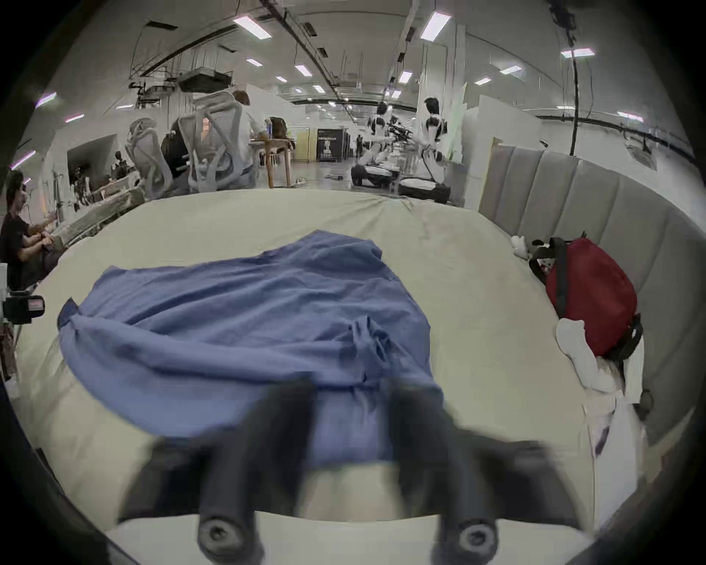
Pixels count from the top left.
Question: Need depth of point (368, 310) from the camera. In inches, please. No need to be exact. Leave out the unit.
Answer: 10

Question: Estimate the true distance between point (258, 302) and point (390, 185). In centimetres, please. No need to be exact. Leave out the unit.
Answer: 359

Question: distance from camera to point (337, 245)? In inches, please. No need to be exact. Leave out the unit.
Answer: 13

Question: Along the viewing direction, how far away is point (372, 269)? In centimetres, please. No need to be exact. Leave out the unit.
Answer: 33

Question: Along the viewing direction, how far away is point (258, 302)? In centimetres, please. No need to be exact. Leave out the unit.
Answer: 26

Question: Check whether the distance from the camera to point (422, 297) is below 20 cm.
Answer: no

